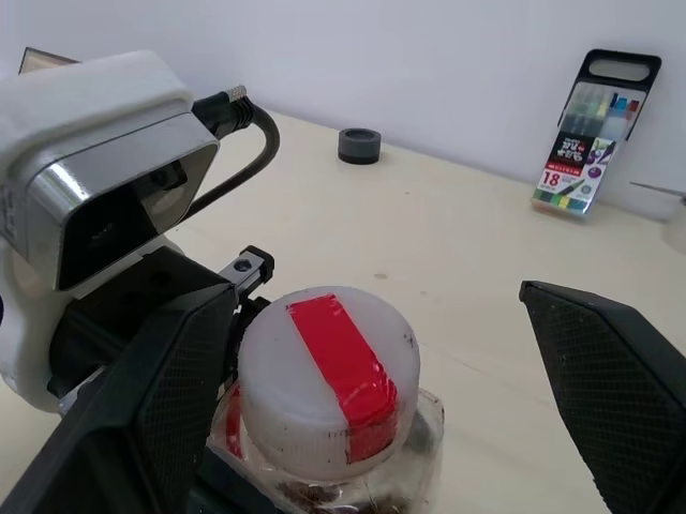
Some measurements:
Query: Please compare the point at [161, 144] and the point at [649, 479] and say which is nearer to the camera.
Result: The point at [649, 479]
Query: Please compare the point at [157, 420] and the point at [585, 80] and say which is nearer to the camera.
Result: The point at [157, 420]
Query: Please compare the point at [38, 194] and the point at [18, 276] and say which is nearer to the camera.
Result: The point at [38, 194]
